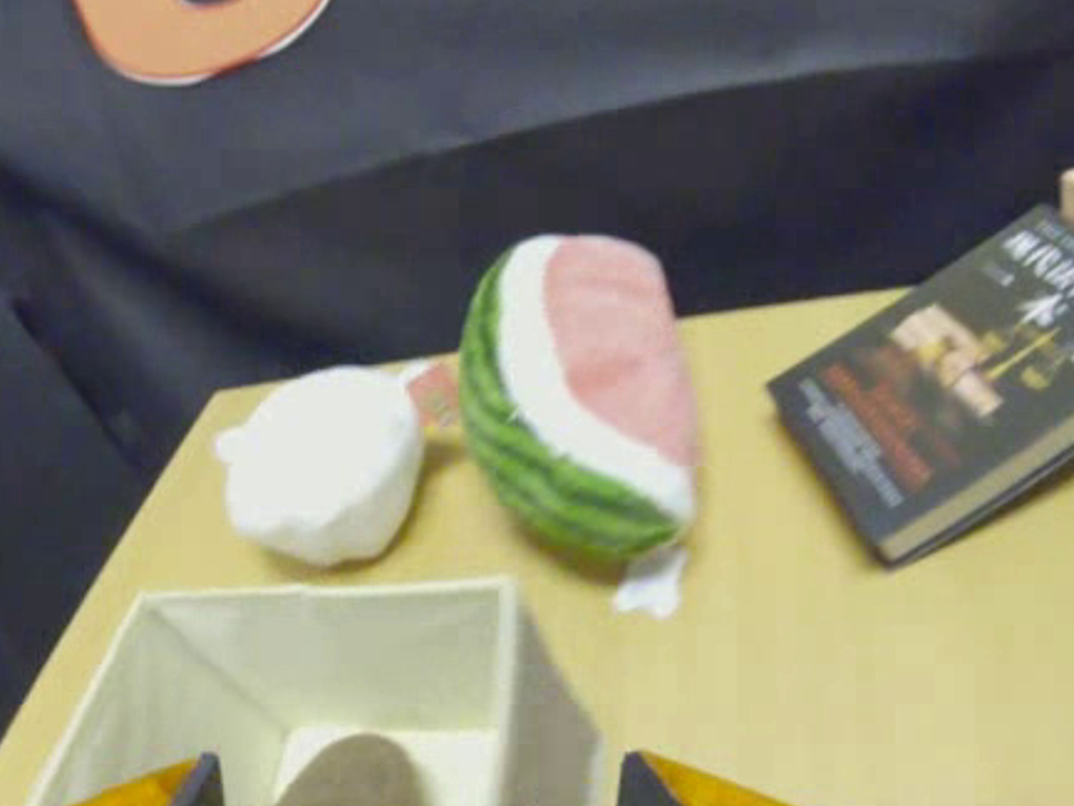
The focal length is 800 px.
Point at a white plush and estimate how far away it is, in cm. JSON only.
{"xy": [321, 462], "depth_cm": 50.3}
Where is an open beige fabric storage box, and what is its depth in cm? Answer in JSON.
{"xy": [539, 804], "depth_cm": 26.3}
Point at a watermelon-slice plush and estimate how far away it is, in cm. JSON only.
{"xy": [581, 395], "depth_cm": 44.0}
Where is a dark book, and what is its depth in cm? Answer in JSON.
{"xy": [978, 370], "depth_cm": 40.8}
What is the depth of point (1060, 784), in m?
0.244
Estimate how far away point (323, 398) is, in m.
0.537
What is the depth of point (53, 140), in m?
0.761
